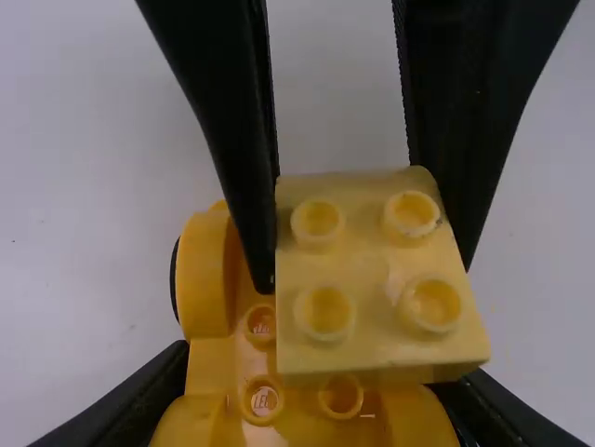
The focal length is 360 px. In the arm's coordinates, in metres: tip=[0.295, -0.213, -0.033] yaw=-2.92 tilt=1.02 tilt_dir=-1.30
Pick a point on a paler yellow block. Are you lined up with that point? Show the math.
Paler yellow block: at (376, 303)
Where the gripper would land if lowered straight down: (307, 358)
Error right in the picture ~ 0.014 m
Error up in the picture ~ 0.000 m
Picture right, in the arm's axes = (cos(yaw), sin(yaw)) = (cos(-2.92), sin(-2.92)) = (-0.976, -0.220)
Picture up, in the arm's axes = (-sin(yaw), cos(yaw)) = (0.220, -0.976)
Move = error right * picture right + error up * picture up = 0.014 * (-0.976, -0.220) + 0.000 * (0.220, -0.976) = (-0.014, -0.003) m
New position = tip + move = (0.295, -0.213) + (-0.014, -0.003) = (0.281, -0.216) m
Distance to move = sqrt((-0.014)**2 + (-0.003)**2) = 0.014 m
Lined up (within 0.02 m)? 0.014 < 0.02, so yes
